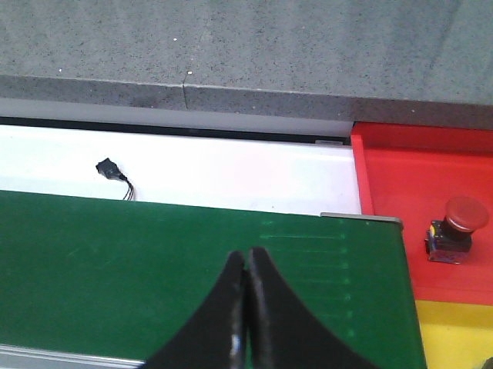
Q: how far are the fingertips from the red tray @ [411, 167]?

43.6 cm

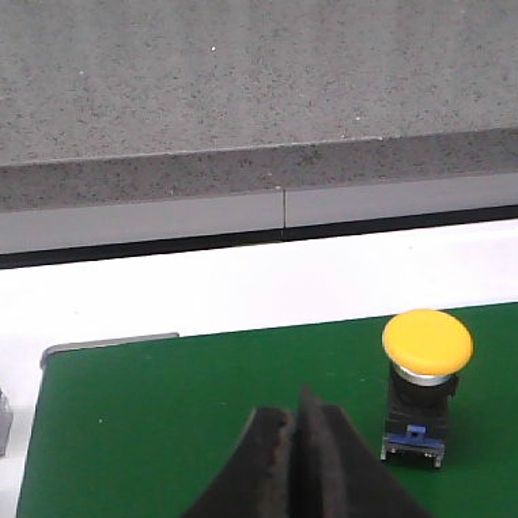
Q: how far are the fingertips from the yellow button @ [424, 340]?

19.3 cm

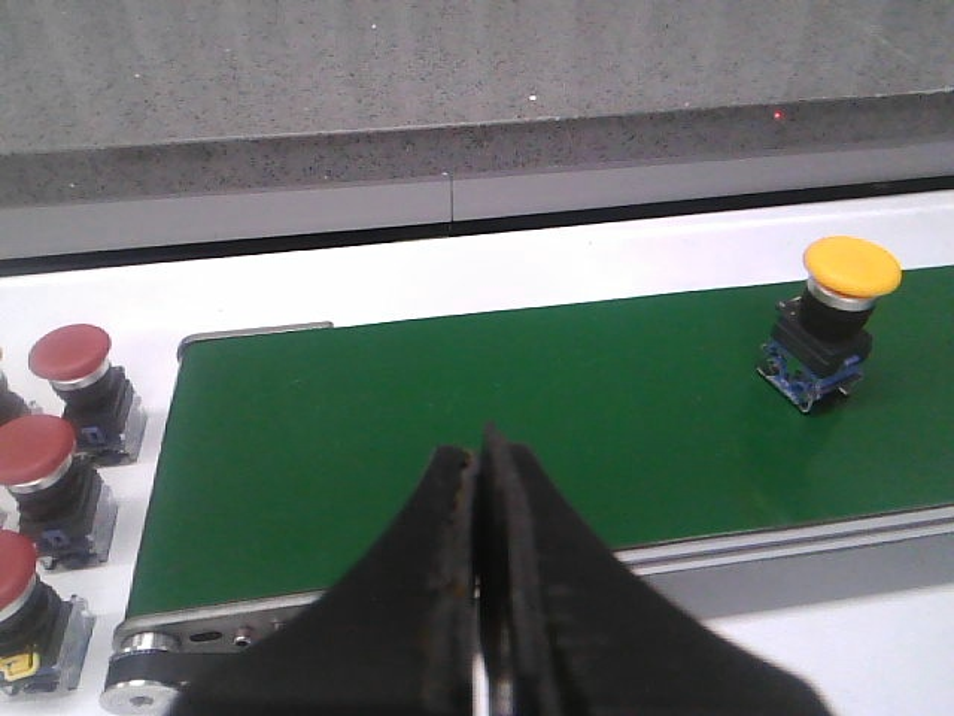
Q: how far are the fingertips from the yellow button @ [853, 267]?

26.5 cm

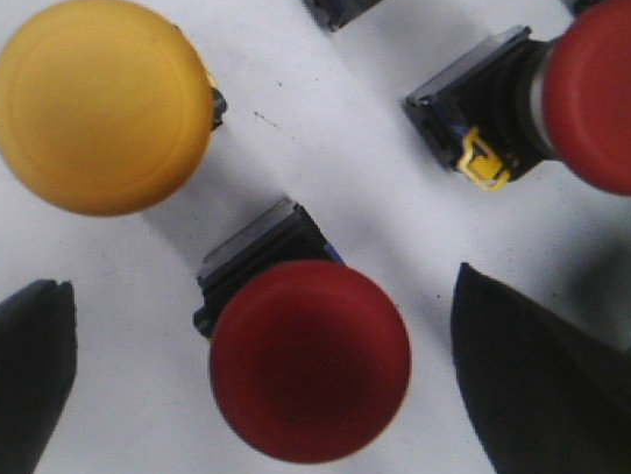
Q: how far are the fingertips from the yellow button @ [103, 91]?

5.9 cm

